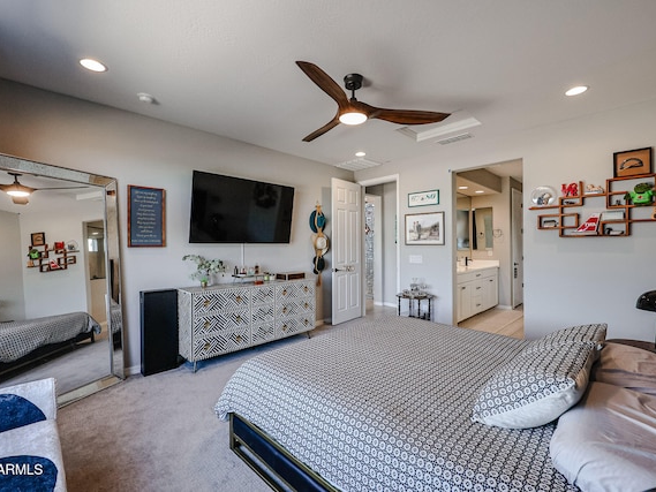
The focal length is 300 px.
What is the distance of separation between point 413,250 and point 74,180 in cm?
402

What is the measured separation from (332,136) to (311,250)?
1806mm

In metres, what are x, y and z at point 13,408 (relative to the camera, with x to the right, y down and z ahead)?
(-1.43, 0.74, 1.37)

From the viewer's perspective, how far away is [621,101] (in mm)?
2750

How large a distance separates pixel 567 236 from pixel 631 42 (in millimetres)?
1790

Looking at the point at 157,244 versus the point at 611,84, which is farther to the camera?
the point at 157,244

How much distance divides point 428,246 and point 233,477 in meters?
3.56

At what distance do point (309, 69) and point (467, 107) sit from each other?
1.82 meters

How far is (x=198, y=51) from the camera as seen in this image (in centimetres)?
201

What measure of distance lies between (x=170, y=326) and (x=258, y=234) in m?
1.47

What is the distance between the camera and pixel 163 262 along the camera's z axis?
3.23m

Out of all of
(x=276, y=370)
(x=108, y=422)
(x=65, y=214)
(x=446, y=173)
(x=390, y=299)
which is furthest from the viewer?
(x=390, y=299)

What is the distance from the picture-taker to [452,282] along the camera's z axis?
161 inches

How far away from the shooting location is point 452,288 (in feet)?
13.4

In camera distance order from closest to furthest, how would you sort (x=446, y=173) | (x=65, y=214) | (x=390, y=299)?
(x=65, y=214), (x=446, y=173), (x=390, y=299)

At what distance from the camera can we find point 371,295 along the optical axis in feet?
21.6

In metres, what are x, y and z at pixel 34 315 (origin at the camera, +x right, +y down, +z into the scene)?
(-2.33, 0.55, 2.39)

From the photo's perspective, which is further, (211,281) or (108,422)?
(211,281)

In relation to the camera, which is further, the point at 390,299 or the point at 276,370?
the point at 390,299

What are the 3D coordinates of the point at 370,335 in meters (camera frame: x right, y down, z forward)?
(0.33, 0.69, 2.29)

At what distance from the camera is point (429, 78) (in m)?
2.36

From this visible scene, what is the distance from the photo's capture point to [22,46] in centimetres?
197

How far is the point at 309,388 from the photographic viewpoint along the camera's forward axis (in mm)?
1469
